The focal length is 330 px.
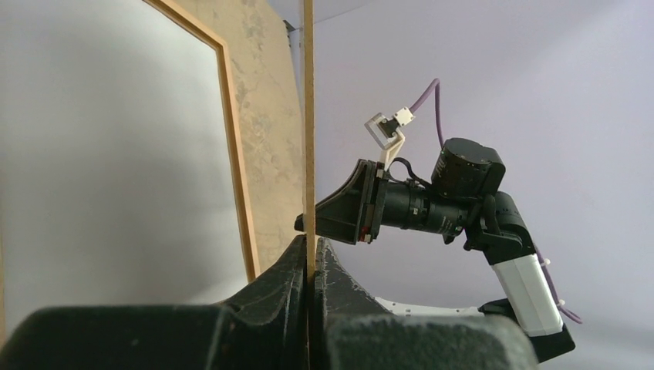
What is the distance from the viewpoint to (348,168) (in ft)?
3.019

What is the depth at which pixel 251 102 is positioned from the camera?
0.647 metres

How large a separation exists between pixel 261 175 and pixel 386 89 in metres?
0.460

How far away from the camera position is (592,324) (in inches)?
27.74

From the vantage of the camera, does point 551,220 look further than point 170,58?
Yes

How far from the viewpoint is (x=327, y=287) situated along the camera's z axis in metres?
0.087

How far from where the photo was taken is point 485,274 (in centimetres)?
78.5

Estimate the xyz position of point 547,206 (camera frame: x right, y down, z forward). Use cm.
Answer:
(49.1, 4.3, 74.9)

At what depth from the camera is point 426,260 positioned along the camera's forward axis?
2.739 feet

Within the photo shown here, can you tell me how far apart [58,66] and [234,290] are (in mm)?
337

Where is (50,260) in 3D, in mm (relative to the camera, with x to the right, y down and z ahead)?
(-232, 59, 269)

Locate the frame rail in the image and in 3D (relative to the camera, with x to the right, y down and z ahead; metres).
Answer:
[235,154], at (-0.158, -0.055, 0.543)

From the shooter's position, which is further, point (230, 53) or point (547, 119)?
point (547, 119)

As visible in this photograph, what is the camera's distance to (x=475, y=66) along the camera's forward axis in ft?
2.705

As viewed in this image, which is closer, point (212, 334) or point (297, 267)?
point (212, 334)

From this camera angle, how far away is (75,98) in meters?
0.316

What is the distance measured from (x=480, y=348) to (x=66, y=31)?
435 millimetres

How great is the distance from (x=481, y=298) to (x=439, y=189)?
0.524m
